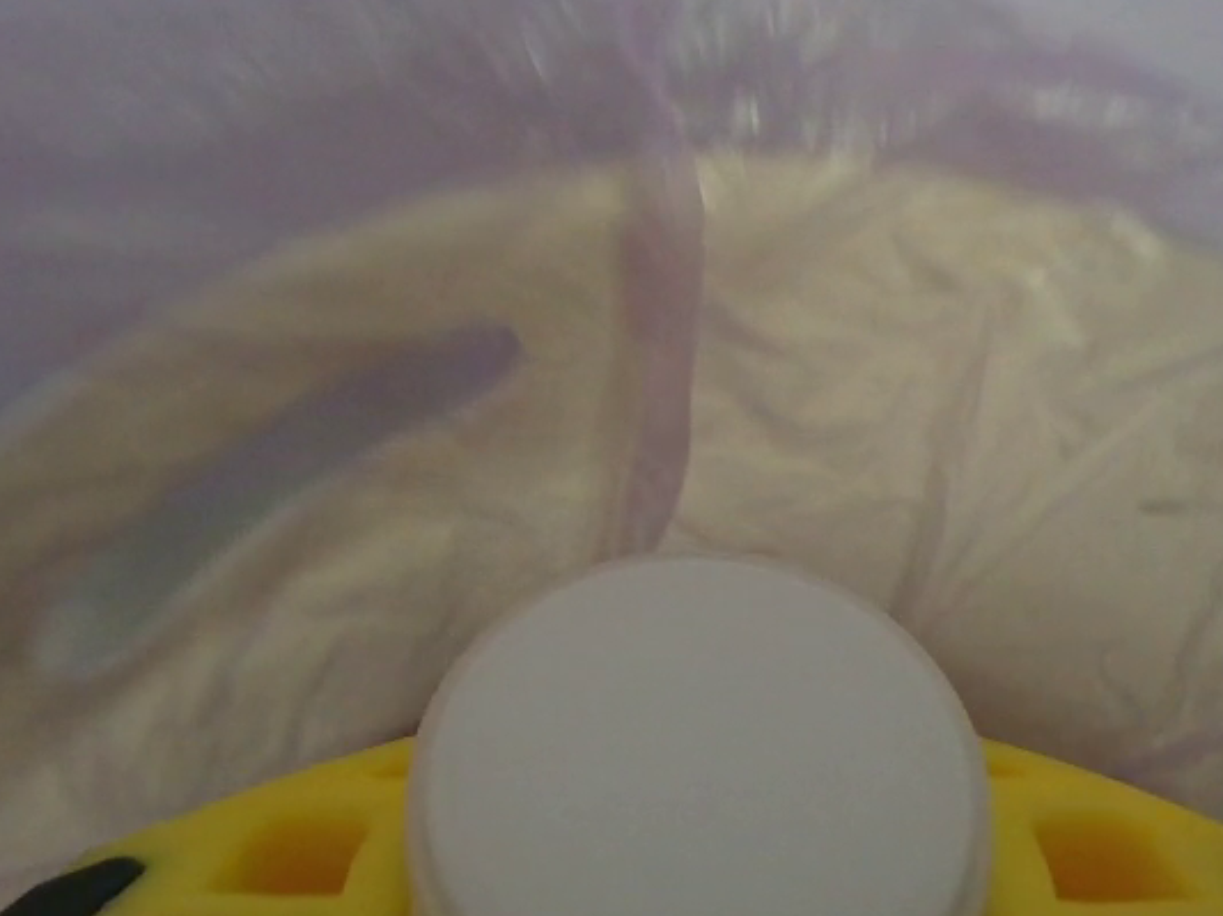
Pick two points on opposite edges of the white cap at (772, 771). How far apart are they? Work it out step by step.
Physical size ≈ 4.0 cm
Endpoints: (414, 771), (983, 771)
Apparent size = 983 − 414 = 569 px
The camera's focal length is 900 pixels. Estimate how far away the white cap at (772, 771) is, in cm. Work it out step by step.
Depth = focal length × physical size / apparent size = 900 × 4.0 / 569 = 6.3 cm
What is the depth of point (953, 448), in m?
0.198
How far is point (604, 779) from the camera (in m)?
0.062
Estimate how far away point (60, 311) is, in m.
0.113
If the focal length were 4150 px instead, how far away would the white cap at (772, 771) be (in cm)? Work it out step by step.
Depth = focal length × physical size / apparent size = 4150 × 4.0 / 569 = 29.2 cm
